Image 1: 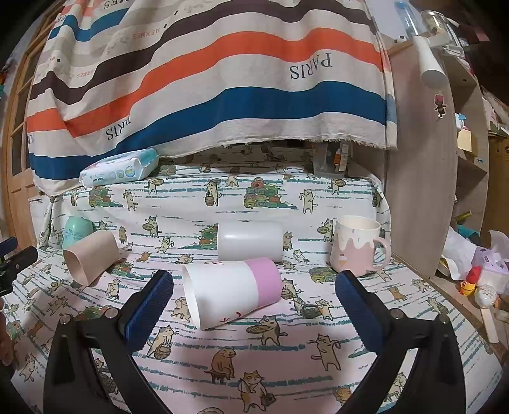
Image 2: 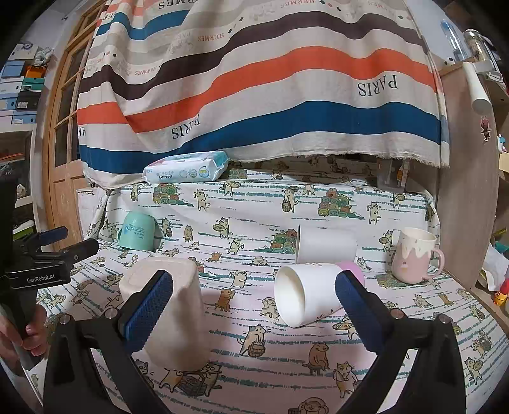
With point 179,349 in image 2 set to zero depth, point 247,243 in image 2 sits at 321 millimetres.
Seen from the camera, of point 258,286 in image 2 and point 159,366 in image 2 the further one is point 258,286 in image 2.
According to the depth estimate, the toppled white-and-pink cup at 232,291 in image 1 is 190 millimetres from the camera.
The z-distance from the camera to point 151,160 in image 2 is 505 millimetres.
